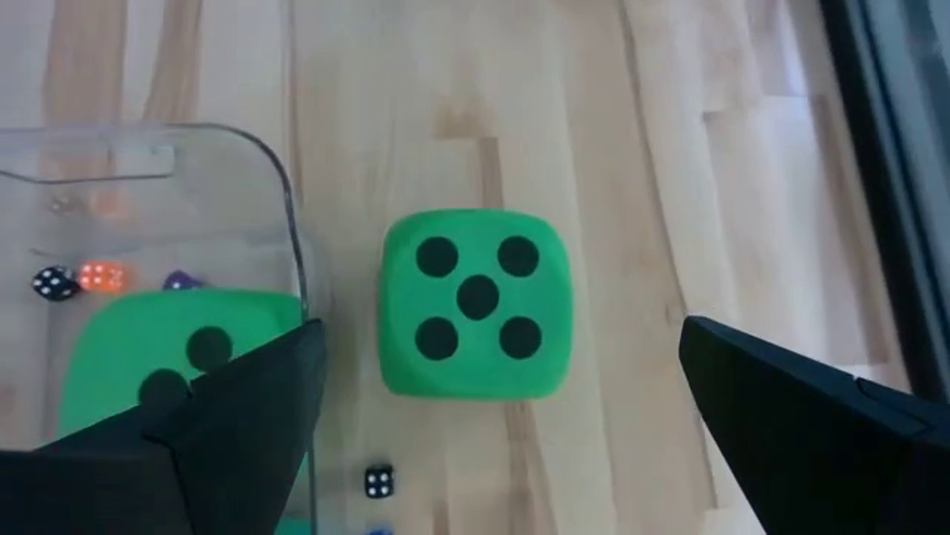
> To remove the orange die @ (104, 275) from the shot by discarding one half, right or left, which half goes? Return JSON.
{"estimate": "left"}
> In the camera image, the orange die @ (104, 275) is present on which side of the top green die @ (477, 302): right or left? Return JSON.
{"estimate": "left"}
